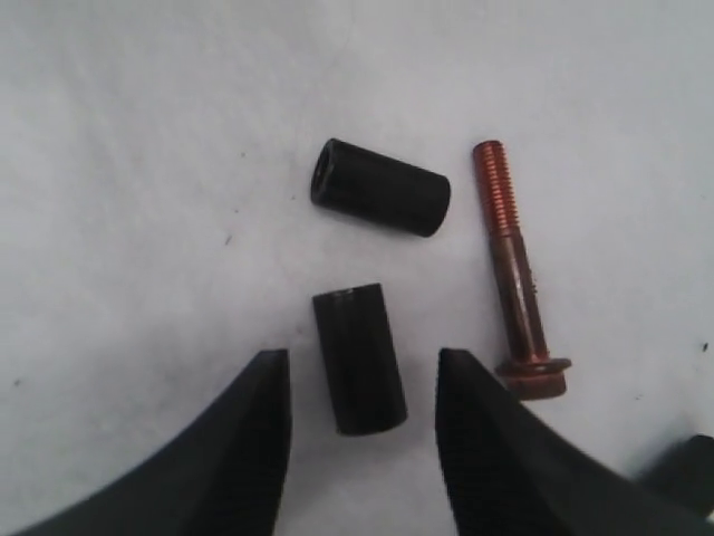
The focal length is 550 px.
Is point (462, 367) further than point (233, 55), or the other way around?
point (233, 55)

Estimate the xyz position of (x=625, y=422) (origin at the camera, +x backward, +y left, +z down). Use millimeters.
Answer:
(-165, -79, 53)

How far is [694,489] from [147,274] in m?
0.155

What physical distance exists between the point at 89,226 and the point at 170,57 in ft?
0.146

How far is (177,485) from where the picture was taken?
0.069m

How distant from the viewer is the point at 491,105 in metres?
0.164

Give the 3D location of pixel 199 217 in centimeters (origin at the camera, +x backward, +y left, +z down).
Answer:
(-13.0, 3.8, -0.6)

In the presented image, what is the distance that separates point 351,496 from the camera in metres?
0.134

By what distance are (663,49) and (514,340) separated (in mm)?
122

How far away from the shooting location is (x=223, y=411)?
0.293 ft

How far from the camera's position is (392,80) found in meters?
0.154

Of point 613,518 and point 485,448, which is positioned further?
point 485,448

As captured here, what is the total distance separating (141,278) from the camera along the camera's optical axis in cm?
12.4

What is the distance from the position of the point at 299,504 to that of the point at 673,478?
0.340ft

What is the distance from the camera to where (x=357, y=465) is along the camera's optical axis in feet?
0.444

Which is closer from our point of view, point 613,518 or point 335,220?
point 613,518

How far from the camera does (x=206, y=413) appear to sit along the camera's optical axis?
0.089 m

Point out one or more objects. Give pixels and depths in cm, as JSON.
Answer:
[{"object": "black sleeve", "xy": [357, 357], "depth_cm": 12.7}, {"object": "copper bolt", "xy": [520, 279], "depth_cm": 14.9}]
